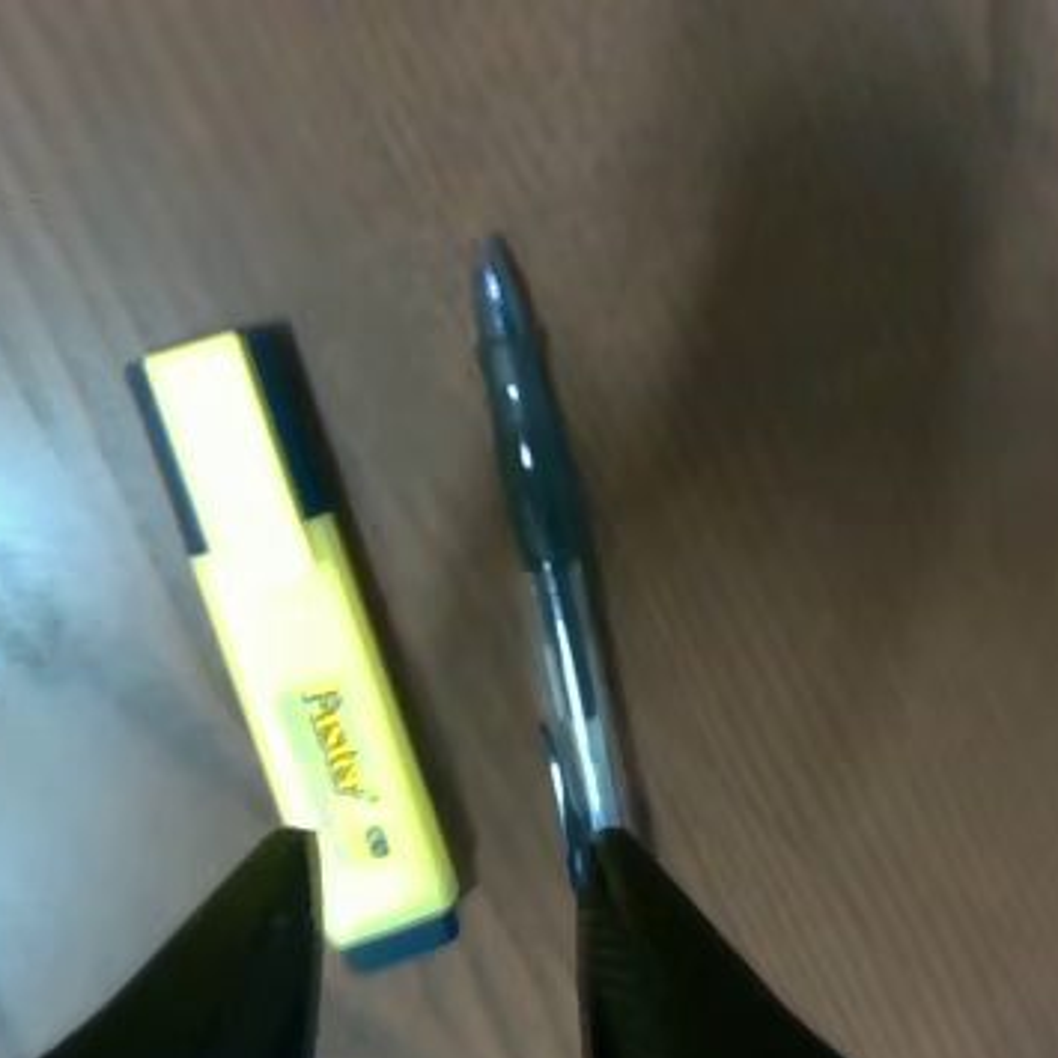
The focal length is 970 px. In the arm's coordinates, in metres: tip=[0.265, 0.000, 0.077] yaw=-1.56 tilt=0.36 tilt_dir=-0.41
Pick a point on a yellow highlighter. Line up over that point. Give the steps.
Yellow highlighter: at (302, 639)
Going straight down, the gripper lands at: (372, 682)
Offset right in the picture ≈ -0.012 m
Offset up in the picture ≈ 0.008 m
Picture right, in the arm's axes = (cos(yaw), sin(yaw)) = (cos(-1.56), sin(-1.56)) = (0.011, -1.000)
Picture up, in the arm's axes = (-sin(yaw), cos(yaw)) = (1.000, 0.011)
Move = offset right * picture right + offset up * picture up = -0.012 * (0.011, -1.000) + 0.008 * (1.000, 0.011) = (0.008, 0.012) m
New position = tip + move = (0.265, 0.000) + (0.008, 0.012) = (0.273, 0.012) m
Distance to move = sqrt(0.008^2 + 0.012^2) = 0.014 m
Lined up already (within 0.02 m)? 0.014 < 0.02, so yes
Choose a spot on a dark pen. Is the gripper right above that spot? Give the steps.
Dark pen: at (552, 600)
Going straight down, the gripper lands at: (372, 682)
Offset right in the picture ≈ 0.034 m
Offset up in the picture ≈ 0.012 m
Picture right, in the arm's axes = (cos(yaw), sin(yaw)) = (cos(-1.56), sin(-1.56)) = (0.011, -1.000)
Picture up, in the arm's axes = (-sin(yaw), cos(yaw)) = (1.000, 0.011)
Move = offset right * picture right + offset up * picture up = 0.034 * (0.011, -1.000) + 0.012 * (1.000, 0.011) = (0.012, -0.034) m
New position = tip + move = (0.265, 0.000) + (0.012, -0.034) = (0.277, -0.034) m
Distance to move = sqrt(0.012^2 + (-0.034)^2) = 0.036 m
Lined up (within 0.02 m)? 0.036 >= 0.02, so no
